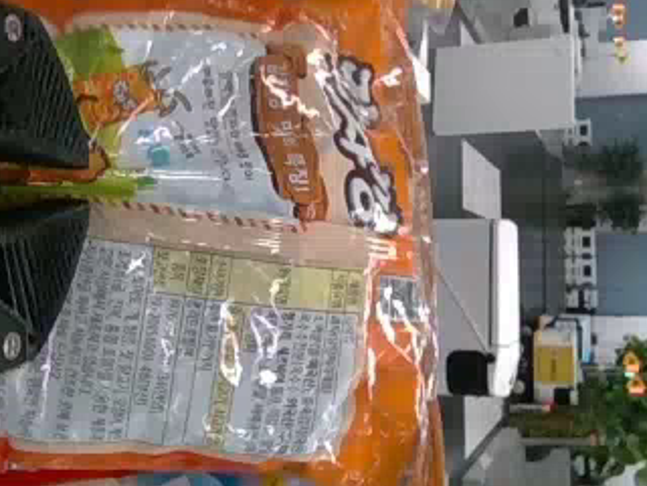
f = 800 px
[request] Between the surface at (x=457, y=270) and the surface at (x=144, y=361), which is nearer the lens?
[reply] The surface at (x=144, y=361) sits closer.
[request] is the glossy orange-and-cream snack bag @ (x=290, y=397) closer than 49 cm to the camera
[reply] yes
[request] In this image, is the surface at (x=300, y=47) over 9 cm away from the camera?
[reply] yes
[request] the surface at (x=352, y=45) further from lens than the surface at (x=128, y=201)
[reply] yes
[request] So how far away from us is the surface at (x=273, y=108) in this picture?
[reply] Approximately 19.4 cm.
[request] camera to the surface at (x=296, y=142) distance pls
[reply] The surface at (x=296, y=142) sits about 19.6 cm away.
